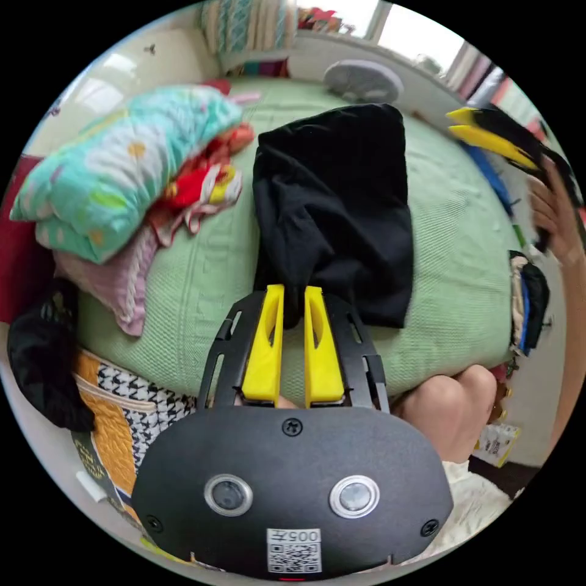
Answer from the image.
Distance of the spot at pixel (192, 180) from the lens?
A. 10.2 inches B. 5.0 inches
A

Can you tell how far the spot at pixel (422, 389) is from the camera?
A. 3.7 inches B. 6.8 inches C. 12.7 inches D. 23.6 inches
C

How far away from the viewer does the spot at pixel (218, 245) sit?
A. 11.3 inches B. 17.7 inches
A

What's the distance from my viewpoint to the spot at pixel (242, 151)?
A. 19.5 inches B. 13.8 inches C. 27.4 inches D. 9.8 inches
B

Range to the spot at pixel (231, 166)?
A. 21.5 inches B. 6.9 inches C. 12.1 inches
C

how far is the spot at pixel (242, 151) from the spot at pixel (186, 271) in real life
A. 14.3 inches B. 25.4 inches C. 8.0 inches
A

